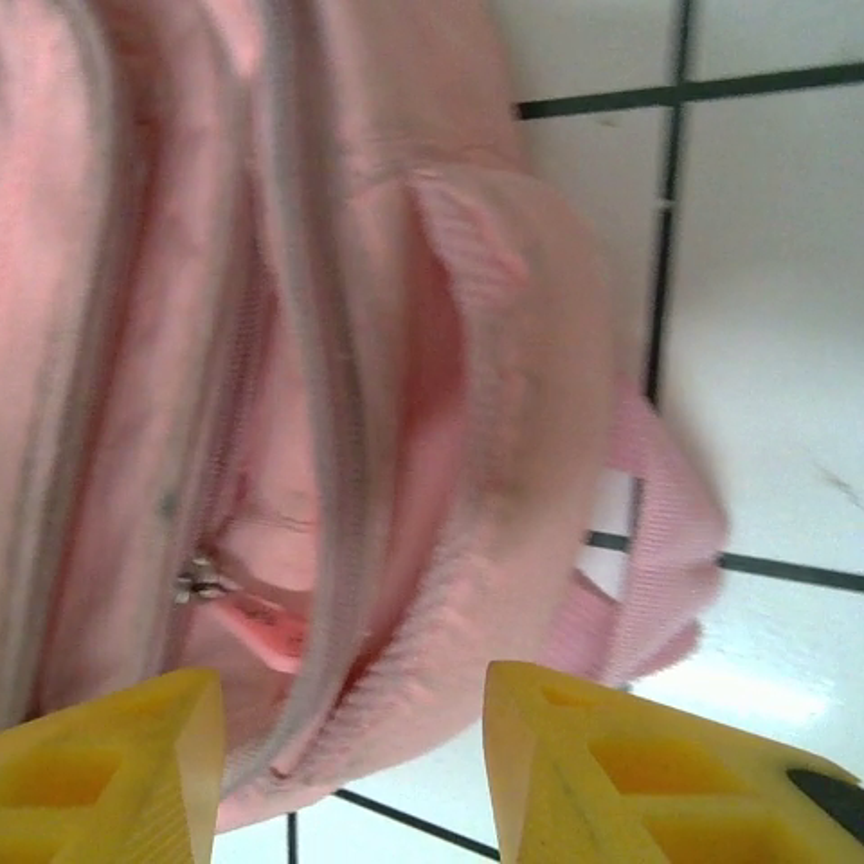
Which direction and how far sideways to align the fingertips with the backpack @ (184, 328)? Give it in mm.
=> left 33 mm
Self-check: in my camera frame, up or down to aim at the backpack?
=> up
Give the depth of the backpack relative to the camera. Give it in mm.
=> 147 mm
